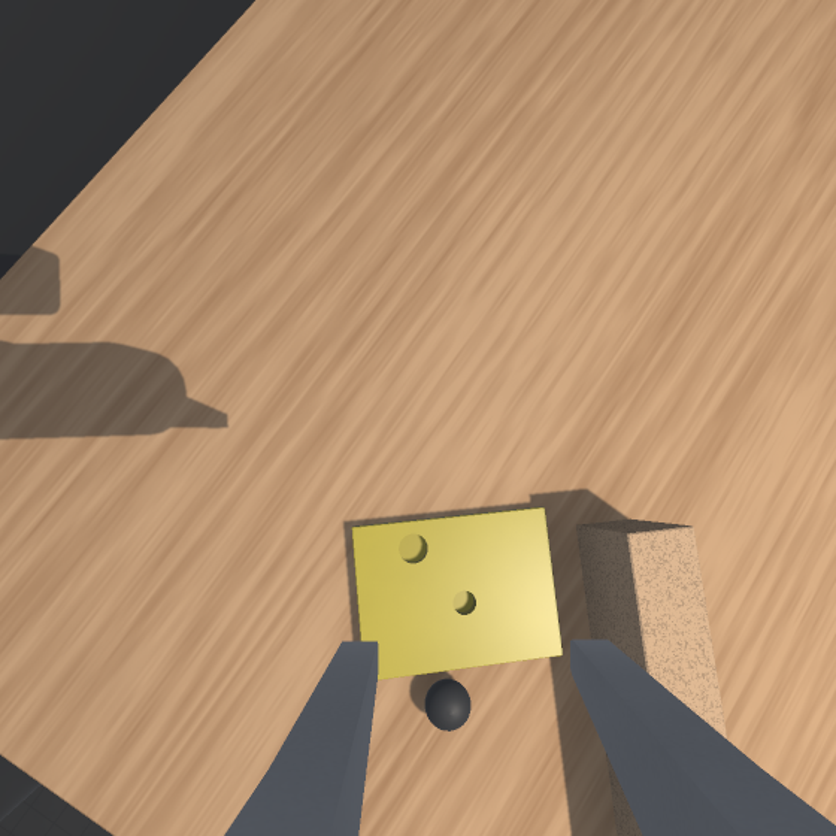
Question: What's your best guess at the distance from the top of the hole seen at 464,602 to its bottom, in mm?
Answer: 8 millimeters

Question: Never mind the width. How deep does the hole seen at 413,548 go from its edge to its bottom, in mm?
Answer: 7 millimeters

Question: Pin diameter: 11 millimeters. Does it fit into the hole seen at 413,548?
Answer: yes

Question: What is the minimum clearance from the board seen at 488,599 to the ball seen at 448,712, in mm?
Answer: 4 millimeters

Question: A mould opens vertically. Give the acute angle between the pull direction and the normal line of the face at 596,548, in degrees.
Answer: 90°

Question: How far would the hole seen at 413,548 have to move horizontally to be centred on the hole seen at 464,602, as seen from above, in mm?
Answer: 45 millimeters

